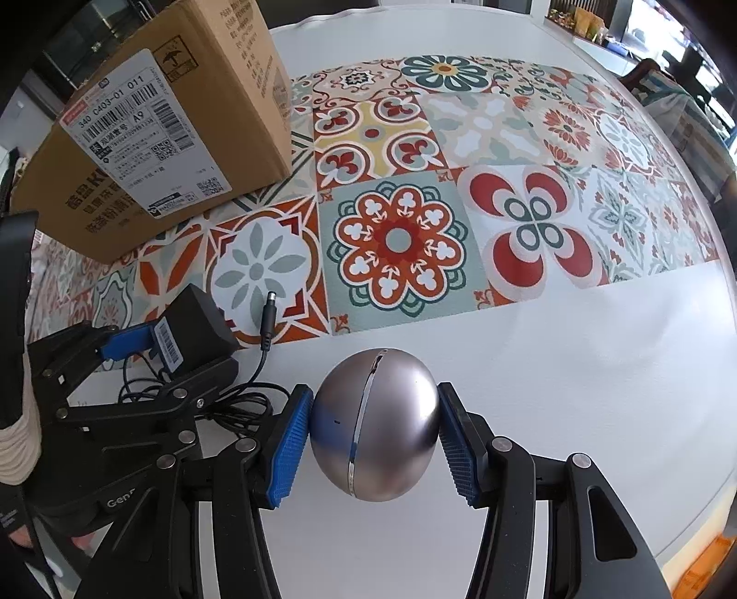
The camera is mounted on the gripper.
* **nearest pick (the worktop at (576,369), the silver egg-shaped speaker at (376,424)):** silver egg-shaped speaker
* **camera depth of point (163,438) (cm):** 7.9
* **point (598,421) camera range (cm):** 12.5
